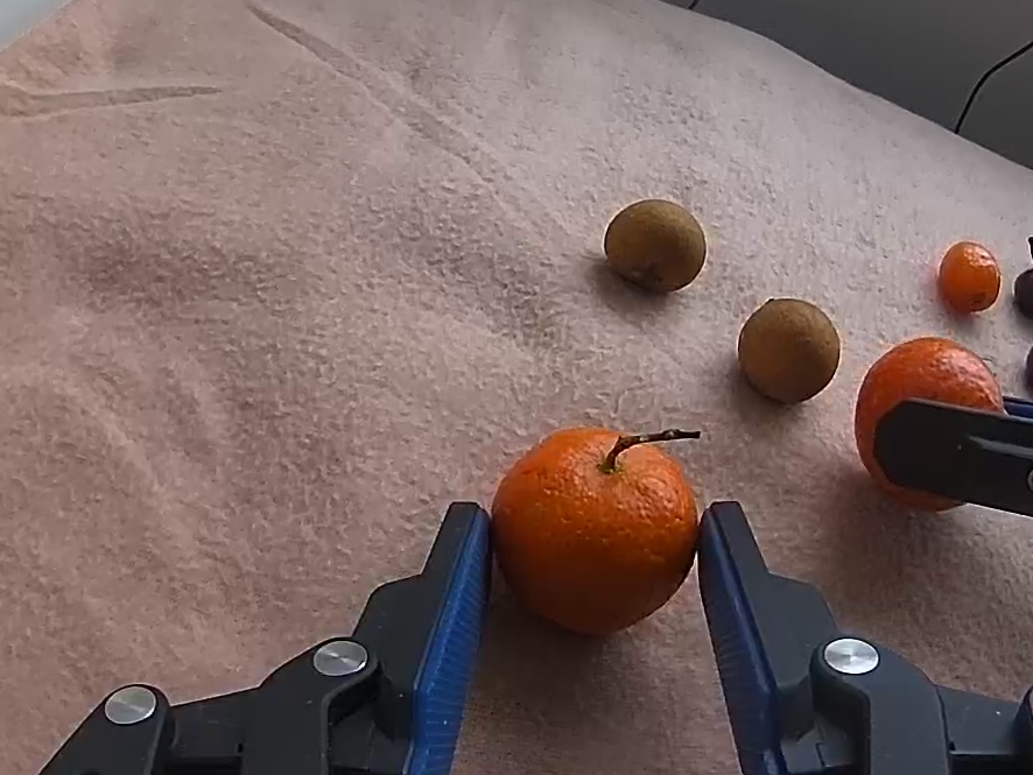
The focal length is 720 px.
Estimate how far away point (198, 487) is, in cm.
12.0
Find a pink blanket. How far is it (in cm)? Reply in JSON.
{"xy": [146, 356], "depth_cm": 13.4}
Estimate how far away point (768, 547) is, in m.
0.153
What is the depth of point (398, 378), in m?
0.152
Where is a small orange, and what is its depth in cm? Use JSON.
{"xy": [594, 519], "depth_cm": 11.2}
